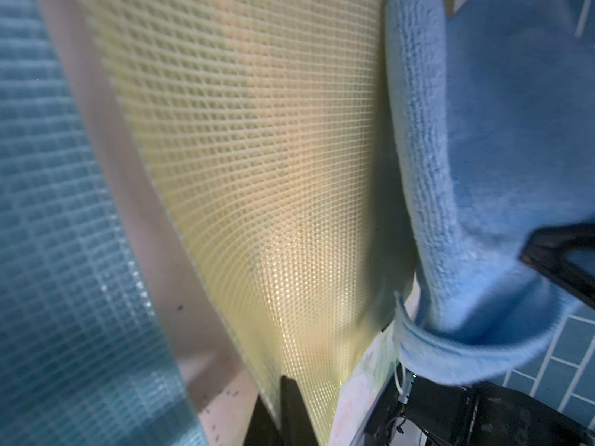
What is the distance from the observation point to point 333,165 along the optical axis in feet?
0.314

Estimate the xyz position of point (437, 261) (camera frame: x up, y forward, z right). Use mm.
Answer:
(-16, 111, 59)

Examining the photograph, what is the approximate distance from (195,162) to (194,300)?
0.036m

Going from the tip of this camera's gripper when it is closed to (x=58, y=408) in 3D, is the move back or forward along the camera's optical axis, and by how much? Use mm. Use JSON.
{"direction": "back", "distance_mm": 44}

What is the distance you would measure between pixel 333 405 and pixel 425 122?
0.152 metres

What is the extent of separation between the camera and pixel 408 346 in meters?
0.136

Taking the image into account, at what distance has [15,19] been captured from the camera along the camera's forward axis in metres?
0.038

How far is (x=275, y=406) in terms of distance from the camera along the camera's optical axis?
73 millimetres

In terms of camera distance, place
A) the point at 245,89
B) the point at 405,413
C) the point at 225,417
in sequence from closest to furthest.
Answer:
the point at 245,89
the point at 225,417
the point at 405,413

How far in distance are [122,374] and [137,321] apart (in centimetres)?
1.3

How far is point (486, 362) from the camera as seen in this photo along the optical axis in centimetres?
12.3

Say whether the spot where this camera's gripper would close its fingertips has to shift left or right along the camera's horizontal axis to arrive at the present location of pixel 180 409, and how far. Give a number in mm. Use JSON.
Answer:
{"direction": "left", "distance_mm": 28}

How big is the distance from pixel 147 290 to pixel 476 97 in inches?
5.38

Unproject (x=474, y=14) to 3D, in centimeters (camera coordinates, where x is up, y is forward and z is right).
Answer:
(7.9, 11.2, 7.1)

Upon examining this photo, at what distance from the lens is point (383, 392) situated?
28.6cm

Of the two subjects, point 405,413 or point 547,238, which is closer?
point 547,238

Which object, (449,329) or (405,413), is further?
(405,413)

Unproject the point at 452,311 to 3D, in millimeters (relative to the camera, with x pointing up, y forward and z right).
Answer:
(-38, 119, 70)

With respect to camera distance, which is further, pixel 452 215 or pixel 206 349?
pixel 452 215

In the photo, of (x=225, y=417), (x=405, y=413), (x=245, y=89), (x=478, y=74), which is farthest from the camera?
(x=405, y=413)

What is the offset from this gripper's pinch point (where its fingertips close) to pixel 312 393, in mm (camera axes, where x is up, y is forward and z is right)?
(-30, 38, 15)

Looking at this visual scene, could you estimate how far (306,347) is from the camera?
0.119 metres

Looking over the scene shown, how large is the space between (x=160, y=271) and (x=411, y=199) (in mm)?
95

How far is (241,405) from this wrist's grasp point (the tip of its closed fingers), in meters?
0.021

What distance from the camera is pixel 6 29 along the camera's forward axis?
0.123 ft

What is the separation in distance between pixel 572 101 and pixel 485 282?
7.0cm

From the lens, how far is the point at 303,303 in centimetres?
10.8
